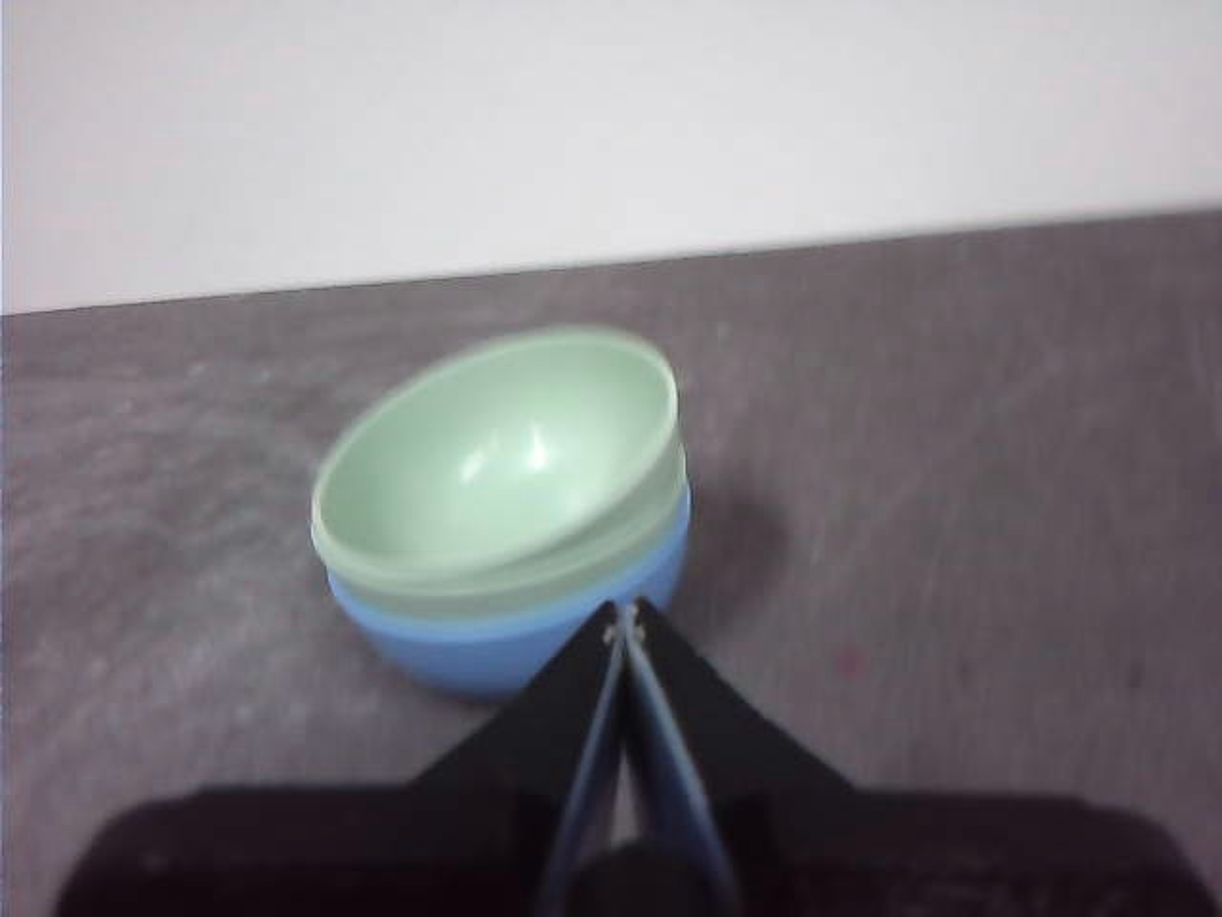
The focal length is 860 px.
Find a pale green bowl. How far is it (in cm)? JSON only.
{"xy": [531, 447], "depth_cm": 36.6}
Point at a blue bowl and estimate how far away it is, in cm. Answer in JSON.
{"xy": [485, 658], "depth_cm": 27.5}
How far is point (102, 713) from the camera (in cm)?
34.4
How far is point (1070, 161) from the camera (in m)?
0.65
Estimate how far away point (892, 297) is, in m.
0.60
